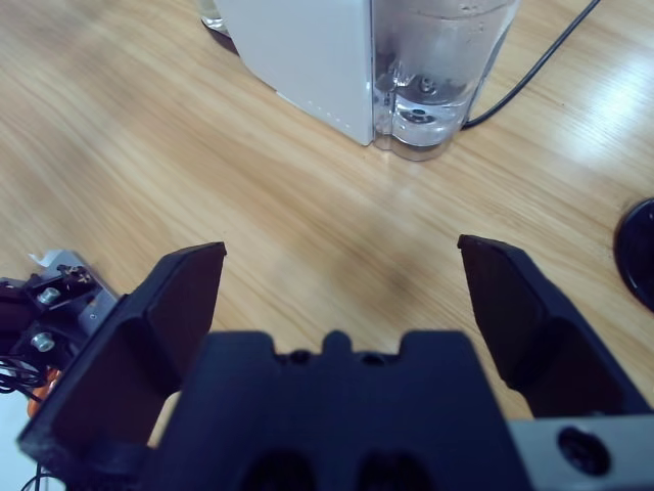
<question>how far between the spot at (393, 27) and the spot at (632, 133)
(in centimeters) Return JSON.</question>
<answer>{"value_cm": 26.5}</answer>
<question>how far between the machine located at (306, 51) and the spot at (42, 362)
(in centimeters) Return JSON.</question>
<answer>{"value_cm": 34.9}</answer>
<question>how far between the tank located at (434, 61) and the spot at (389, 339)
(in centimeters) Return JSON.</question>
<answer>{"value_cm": 20.5}</answer>
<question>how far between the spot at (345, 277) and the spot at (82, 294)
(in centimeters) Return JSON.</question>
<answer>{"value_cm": 24.6}</answer>
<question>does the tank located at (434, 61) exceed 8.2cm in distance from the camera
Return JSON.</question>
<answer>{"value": true}</answer>
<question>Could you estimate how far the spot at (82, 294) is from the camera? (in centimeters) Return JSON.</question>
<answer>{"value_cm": 28.0}</answer>
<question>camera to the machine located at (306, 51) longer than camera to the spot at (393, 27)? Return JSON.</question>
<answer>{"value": true}</answer>
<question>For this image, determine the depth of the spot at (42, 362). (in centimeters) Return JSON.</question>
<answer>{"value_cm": 26.1}</answer>
